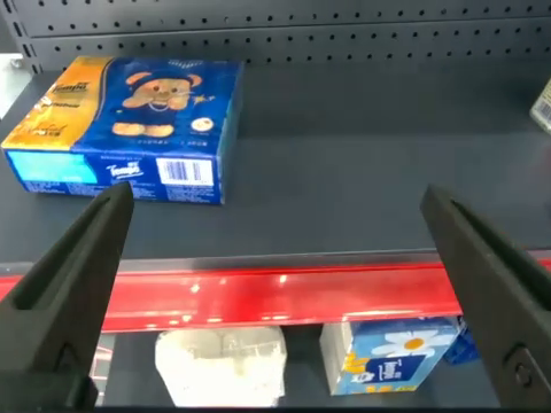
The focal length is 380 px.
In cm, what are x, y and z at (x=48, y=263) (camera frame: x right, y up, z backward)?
(-5.5, -1.4, -8.7)

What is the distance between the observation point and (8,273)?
0.242 meters

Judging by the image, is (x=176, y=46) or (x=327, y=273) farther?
(x=176, y=46)

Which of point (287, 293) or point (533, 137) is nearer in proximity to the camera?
point (287, 293)

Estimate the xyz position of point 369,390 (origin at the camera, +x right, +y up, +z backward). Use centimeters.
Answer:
(14.4, -28.7, -59.0)

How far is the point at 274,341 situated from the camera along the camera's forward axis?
0.486 m

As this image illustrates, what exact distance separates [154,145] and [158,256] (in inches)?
3.07

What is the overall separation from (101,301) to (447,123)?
1.250ft

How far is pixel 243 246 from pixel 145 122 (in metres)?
0.120

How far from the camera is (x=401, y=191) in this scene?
1.039ft

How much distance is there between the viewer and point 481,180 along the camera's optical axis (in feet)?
1.088

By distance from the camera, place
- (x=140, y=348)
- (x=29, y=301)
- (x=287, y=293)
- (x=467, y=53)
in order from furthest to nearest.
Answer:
(x=140, y=348)
(x=467, y=53)
(x=287, y=293)
(x=29, y=301)

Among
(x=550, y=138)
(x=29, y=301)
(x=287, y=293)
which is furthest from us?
(x=550, y=138)

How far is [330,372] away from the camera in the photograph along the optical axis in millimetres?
597

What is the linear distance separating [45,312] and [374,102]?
396mm

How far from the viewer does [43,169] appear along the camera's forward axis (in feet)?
0.899

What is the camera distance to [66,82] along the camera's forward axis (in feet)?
1.053

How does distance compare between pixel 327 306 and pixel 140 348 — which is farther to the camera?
pixel 140 348

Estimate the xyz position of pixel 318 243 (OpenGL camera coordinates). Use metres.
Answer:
(0.030, -0.027, -0.270)

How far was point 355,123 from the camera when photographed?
38.6 cm

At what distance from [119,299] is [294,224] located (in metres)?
0.133

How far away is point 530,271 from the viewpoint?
0.303 feet

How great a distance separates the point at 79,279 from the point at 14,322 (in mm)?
17
